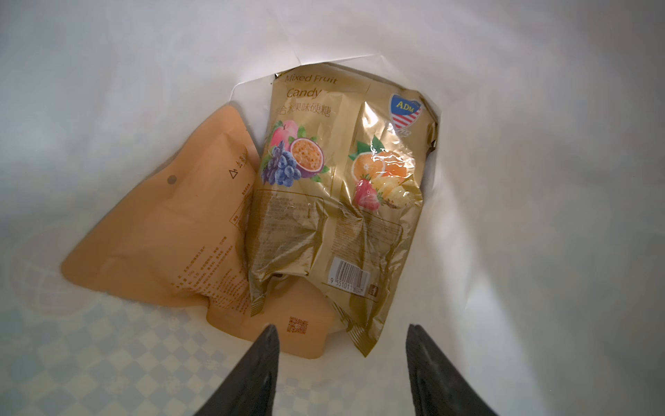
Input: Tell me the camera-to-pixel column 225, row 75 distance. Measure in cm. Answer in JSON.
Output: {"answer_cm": 20.3}
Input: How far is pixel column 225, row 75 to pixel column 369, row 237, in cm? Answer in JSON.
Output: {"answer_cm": 19.2}
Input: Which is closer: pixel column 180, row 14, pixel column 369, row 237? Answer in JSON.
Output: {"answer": "pixel column 180, row 14"}
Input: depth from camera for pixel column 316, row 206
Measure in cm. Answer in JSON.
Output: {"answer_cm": 22.6}
